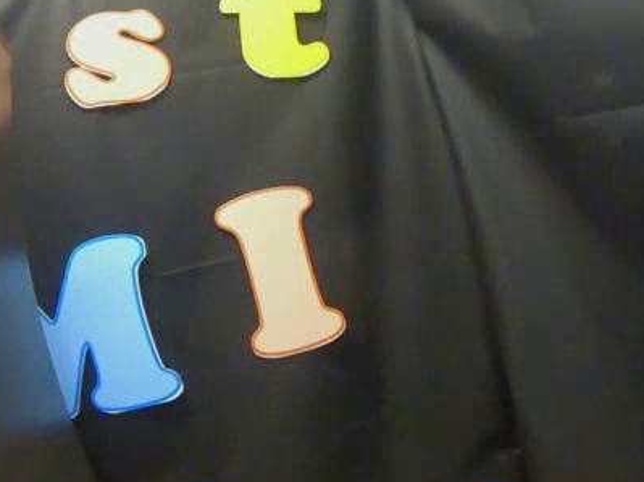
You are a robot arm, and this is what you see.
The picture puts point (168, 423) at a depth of 29.8 inches.
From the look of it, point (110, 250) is 30.4 inches from the camera.
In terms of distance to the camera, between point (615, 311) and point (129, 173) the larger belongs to point (129, 173).
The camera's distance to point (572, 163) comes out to 27.4 inches.
